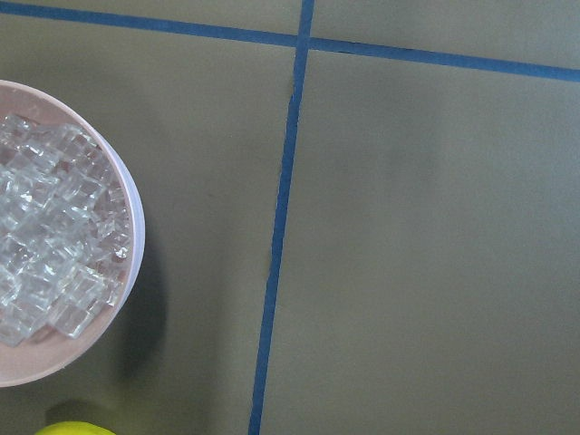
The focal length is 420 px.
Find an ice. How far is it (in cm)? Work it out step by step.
Position in the image: (65, 228)
Edges: (65, 124), (65, 334)
Apparent span = 334 - 124 = 210 px
Actual span ≈ 15.8 cm
Depth = focal length · actual span / apparent span = 420 · 15.8 / 210 = 31.6 cm
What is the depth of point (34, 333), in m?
0.32
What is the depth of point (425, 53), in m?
0.36
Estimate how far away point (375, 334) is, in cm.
36.7
